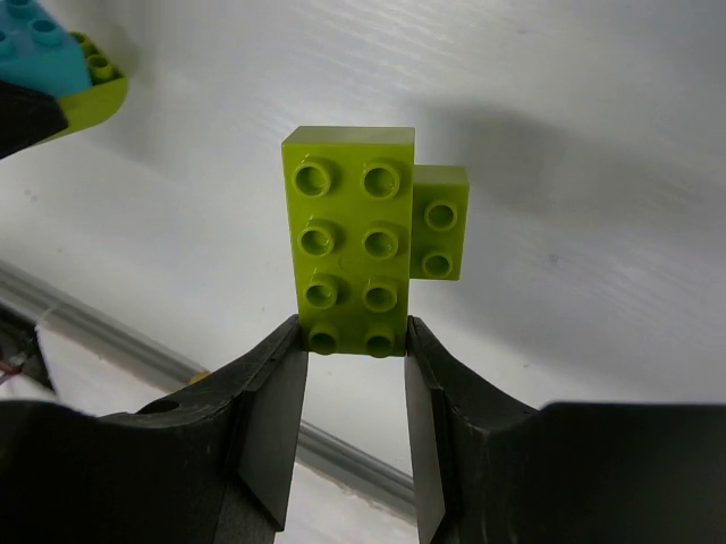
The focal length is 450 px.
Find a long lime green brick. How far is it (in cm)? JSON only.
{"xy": [359, 195], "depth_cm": 10.7}
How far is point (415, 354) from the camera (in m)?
0.109
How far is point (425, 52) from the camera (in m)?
0.156
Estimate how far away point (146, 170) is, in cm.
23.2
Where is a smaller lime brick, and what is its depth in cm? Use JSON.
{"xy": [439, 186], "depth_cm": 11.7}
